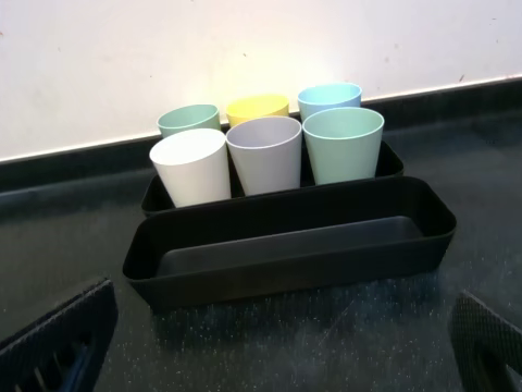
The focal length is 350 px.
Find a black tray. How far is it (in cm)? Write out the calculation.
Pixel: (249, 267)
Endpoints: (124, 264), (454, 217)
Apparent size = √((454 - 124)² + (264 - 217)²) = 333 px
True size ≈ 31.0 cm
Depth = focal length · true size / apparent size = 350 · 31.0 / 333 = 32.6 cm
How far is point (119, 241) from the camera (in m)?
0.441
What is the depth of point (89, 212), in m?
0.511
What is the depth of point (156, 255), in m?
0.387
